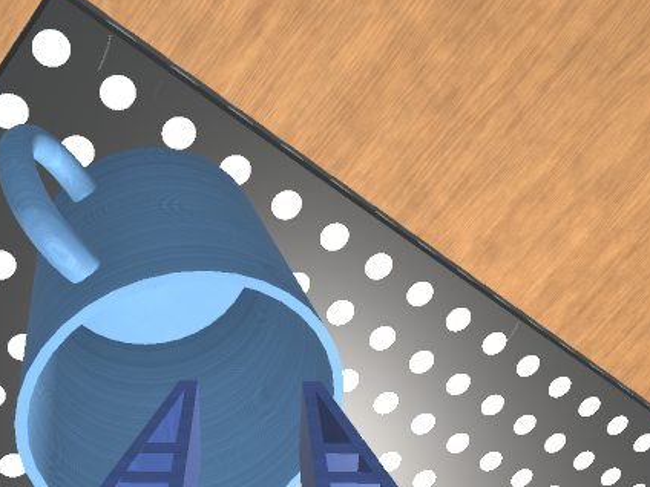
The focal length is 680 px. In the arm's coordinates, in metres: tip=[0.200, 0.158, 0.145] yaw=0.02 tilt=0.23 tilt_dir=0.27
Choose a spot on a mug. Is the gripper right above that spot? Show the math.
Mug: pixel (161, 330)
Spot straight below the gripper: (143, 102)
Offset right in the image ≈ 0.001 m
Offset up in the image ≈ -0.098 m
Image right, in the arm's axes = (cos(yaw), sin(yaw)) = (cos(0.02), sin(0.02)) = (1.000, 0.020)
Image up, in the arm's axes = (-sin(yaw), cos(yaw)) = (-0.020, 1.000)
Move = offset right * image right + offset up * image up = 0.001 * (1.000, 0.020) + (-0.098) * (-0.020, 1.000) = (0.003, -0.098) m
Goal = tip + move = (0.200, 0.158) + (0.003, -0.098) = (0.203, 0.060) m
Length of the move = sqrt(0.003^2 + (-0.098)^2) = 0.098 m
Lined up (within 0.02 m)? 0.098 >= 0.02, so no
